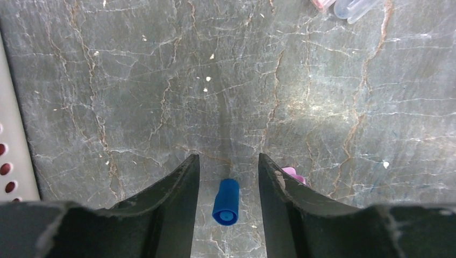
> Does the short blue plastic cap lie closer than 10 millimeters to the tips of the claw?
No.
